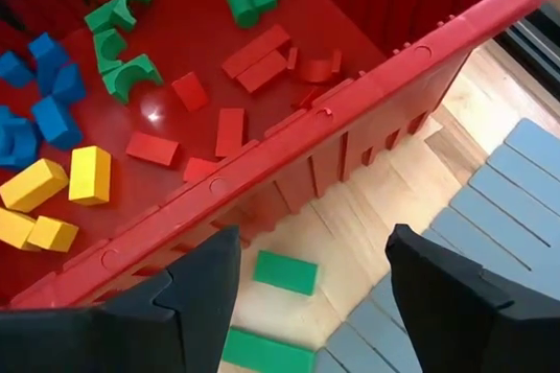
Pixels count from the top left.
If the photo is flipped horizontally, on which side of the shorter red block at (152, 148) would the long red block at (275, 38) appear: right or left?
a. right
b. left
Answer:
b
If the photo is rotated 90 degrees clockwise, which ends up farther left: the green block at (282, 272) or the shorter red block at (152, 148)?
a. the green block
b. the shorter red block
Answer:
a
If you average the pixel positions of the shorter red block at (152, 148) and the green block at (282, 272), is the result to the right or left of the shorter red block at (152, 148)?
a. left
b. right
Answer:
b
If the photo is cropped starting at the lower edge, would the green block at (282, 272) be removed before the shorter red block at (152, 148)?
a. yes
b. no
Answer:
a
